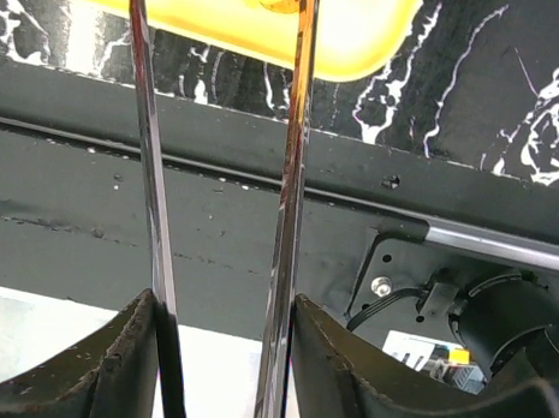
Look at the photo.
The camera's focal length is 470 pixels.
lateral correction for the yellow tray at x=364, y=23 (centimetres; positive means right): 7.5
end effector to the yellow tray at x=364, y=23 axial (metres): 0.175
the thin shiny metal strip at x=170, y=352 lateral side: left
